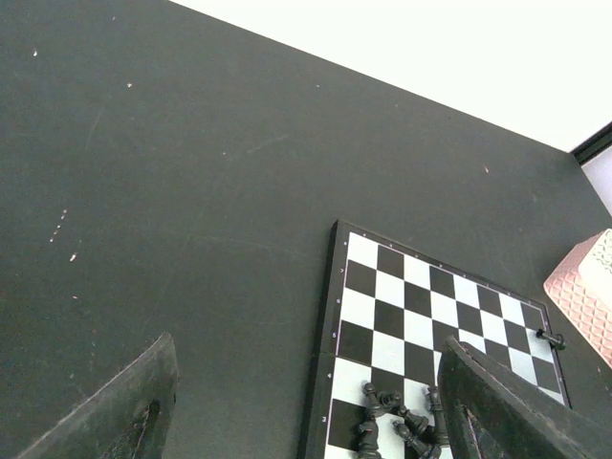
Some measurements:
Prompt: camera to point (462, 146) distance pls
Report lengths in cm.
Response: Depth: 60.2 cm.

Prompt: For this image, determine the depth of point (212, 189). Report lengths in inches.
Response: I'd estimate 14.1 in.

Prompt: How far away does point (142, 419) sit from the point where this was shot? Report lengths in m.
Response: Maybe 0.080 m.

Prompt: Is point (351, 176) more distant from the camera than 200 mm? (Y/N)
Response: Y

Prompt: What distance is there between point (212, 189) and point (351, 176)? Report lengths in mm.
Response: Around 172 mm, point to point.

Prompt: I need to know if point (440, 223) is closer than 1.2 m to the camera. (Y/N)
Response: Y

